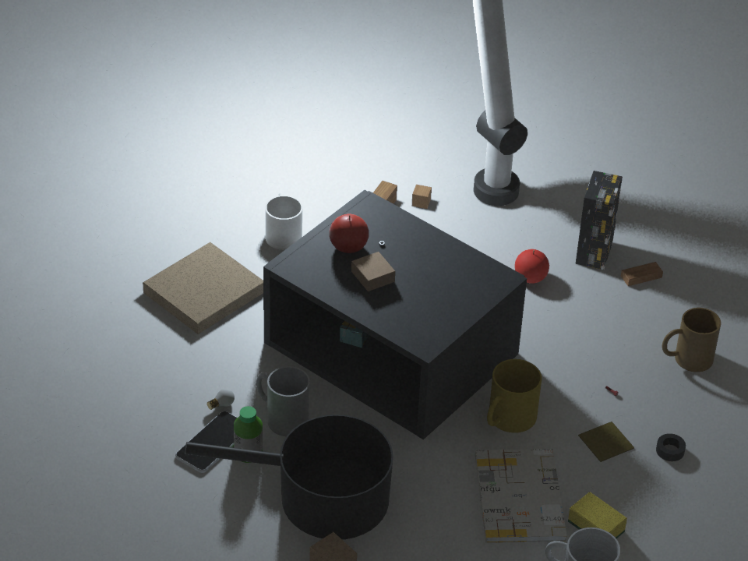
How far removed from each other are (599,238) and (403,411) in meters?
0.593

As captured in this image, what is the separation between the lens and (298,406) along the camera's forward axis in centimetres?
370.0

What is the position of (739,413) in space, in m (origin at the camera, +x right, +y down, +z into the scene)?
(0.694, 0.252, 3.829)

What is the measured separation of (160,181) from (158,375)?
0.585 m

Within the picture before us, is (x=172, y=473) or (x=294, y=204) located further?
(x=294, y=204)

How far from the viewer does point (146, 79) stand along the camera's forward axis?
4547 millimetres

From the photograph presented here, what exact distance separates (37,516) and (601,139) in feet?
5.157

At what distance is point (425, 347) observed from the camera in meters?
3.649

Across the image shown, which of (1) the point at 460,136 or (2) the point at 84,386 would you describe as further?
(1) the point at 460,136

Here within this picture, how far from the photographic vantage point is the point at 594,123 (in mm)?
4479

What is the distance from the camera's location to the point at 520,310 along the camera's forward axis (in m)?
3.840

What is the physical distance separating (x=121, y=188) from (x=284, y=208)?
0.368 meters

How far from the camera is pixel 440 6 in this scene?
4796 millimetres

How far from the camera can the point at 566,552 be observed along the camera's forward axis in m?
3.463

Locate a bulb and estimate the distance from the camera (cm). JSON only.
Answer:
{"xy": [222, 399], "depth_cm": 377.6}

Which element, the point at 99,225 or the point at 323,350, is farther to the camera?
the point at 99,225

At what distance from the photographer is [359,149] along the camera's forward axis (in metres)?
4.383

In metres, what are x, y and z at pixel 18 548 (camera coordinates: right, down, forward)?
(-0.623, 0.470, 3.527)

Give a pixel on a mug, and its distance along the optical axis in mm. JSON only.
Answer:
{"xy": [695, 340], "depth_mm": 3853}
